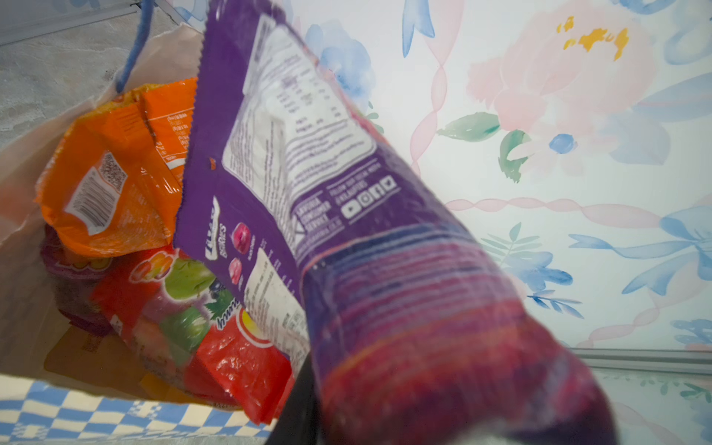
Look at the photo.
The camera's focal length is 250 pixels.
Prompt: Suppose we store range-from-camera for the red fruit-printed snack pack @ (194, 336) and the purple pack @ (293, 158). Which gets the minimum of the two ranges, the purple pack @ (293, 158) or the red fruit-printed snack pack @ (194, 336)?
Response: The purple pack.

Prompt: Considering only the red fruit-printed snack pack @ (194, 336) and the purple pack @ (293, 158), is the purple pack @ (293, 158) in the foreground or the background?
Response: The foreground.

